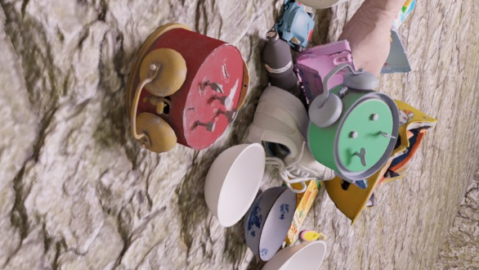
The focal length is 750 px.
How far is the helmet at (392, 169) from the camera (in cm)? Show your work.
Edges: (422, 111), (337, 208)
True size across the view ~ 22.5 cm
Size in pixels = sqrt((422 - 337)**2 + (208 - 111)**2) = 129 px
Distance from the camera = focal length * true size / size in pixels = 750 * 22.5 / 129 = 130.8 cm
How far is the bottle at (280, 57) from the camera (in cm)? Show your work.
Edges: (274, 28), (288, 91)
True size across the view ~ 8.4 cm
Size in pixels = sqrt((288 - 274)**2 + (91 - 28)**2) = 65 px
Distance from the camera = focal length * true size / size in pixels = 750 * 8.4 / 65 = 96.9 cm
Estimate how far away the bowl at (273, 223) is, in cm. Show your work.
Edges: (287, 187), (259, 259)
True size across the view ~ 11.3 cm
Size in pixels = sqrt((287 - 259)**2 + (259 - 187)**2) = 77 px
Distance from the camera = focal length * true size / size in pixels = 750 * 11.3 / 77 = 110.1 cm
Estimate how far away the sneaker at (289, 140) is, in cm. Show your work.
Edges: (268, 85), (311, 180)
True size across the view ~ 14.6 cm
Size in pixels = sqrt((311 - 268)**2 + (180 - 85)**2) = 104 px
Distance from the camera = focal length * true size / size in pixels = 750 * 14.6 / 104 = 105.3 cm
